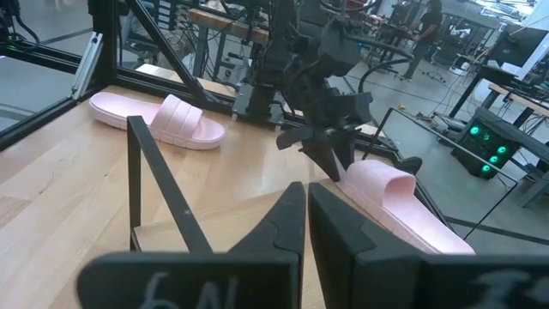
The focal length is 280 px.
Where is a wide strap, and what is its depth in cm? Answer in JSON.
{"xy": [177, 117], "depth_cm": 48.4}
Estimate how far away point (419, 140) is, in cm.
335.7
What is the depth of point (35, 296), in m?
0.249
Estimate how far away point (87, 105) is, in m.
0.527
